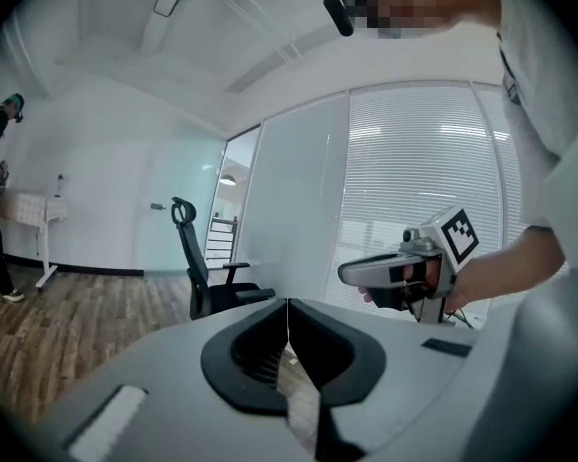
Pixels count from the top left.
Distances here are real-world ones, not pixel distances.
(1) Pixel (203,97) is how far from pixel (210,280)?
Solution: approximately 297 cm
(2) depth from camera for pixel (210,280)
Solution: approximately 212 cm
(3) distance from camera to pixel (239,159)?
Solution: approximately 244 cm
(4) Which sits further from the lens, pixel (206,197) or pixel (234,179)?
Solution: pixel (234,179)
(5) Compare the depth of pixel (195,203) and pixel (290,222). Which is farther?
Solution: pixel (195,203)
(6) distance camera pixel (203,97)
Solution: approximately 173 cm
